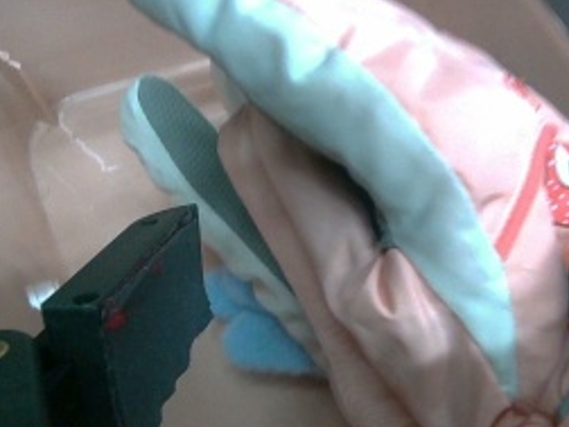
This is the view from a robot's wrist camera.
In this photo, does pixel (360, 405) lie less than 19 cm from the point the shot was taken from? yes
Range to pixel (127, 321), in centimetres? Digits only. 7.2
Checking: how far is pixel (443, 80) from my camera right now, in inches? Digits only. 3.6
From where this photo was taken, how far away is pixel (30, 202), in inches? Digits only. 7.3
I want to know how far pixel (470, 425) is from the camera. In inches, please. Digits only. 3.3
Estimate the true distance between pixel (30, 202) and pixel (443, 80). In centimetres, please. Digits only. 15.4
